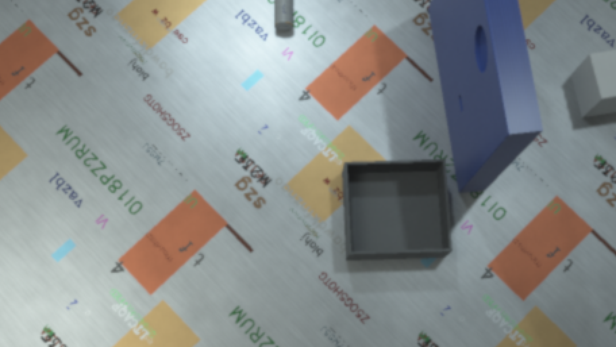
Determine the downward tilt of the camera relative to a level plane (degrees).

75°

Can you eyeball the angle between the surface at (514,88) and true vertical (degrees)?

90°

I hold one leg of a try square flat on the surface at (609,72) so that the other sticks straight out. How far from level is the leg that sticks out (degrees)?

90°

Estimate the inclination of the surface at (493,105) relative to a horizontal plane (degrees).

90°

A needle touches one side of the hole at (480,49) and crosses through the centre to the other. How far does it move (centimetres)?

4 cm

